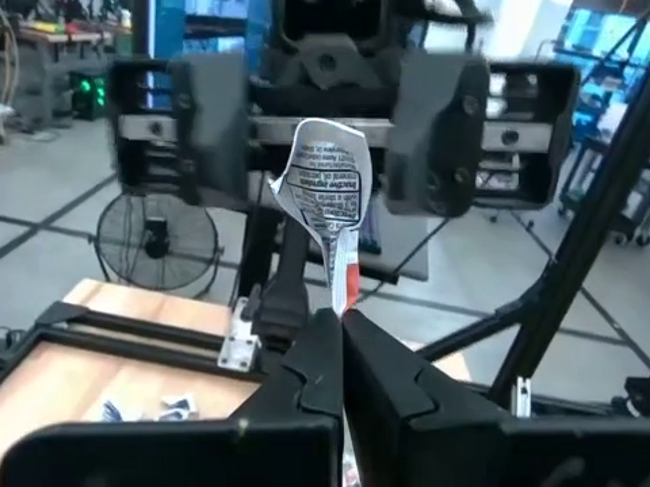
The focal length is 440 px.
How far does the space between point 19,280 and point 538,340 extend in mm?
2317

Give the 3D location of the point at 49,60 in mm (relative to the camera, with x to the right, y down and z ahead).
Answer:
(-2707, -1804, 4109)

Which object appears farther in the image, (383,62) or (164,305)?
(164,305)

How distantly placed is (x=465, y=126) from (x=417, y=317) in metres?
2.447

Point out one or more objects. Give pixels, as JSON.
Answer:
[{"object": "silvery packet", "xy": [325, 177]}]

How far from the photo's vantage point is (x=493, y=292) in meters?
2.927

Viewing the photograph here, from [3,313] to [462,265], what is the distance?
9.070 ft

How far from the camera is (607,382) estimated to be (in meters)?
2.329

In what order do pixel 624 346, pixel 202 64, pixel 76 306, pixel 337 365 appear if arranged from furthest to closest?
pixel 624 346, pixel 76 306, pixel 202 64, pixel 337 365

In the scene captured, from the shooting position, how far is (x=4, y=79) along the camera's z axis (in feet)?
12.772

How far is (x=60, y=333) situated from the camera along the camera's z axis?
64.8cm

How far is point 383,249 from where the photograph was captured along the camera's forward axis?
3.246ft

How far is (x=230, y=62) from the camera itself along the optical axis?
15.4 cm

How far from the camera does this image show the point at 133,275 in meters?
1.979

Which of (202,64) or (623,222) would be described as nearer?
(202,64)

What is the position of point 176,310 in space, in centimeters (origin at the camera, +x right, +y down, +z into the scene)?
(-26.8, 12.1, 77.2)

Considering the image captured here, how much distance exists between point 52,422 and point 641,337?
3216 mm

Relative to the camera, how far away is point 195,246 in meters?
2.041
